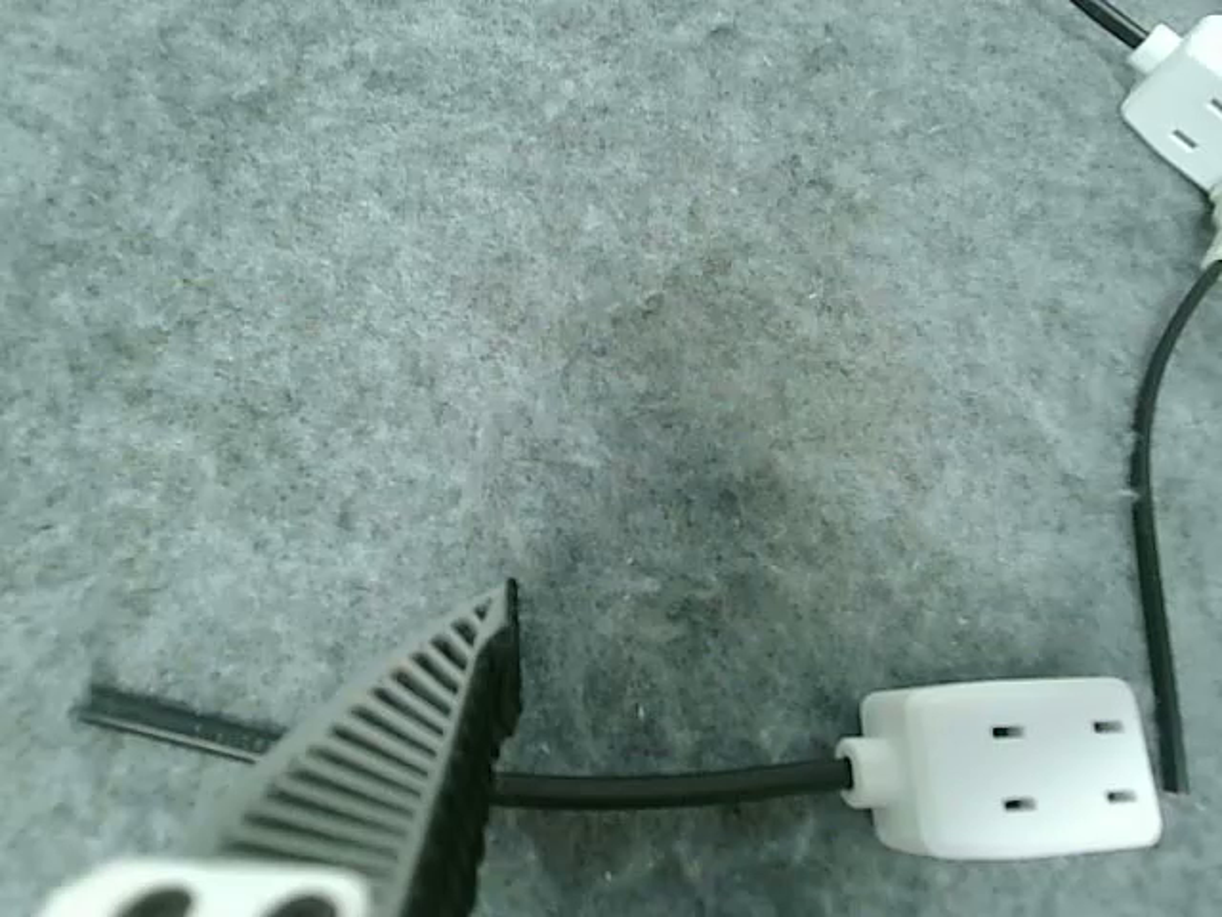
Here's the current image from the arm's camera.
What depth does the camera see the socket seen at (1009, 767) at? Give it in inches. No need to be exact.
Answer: 6 inches
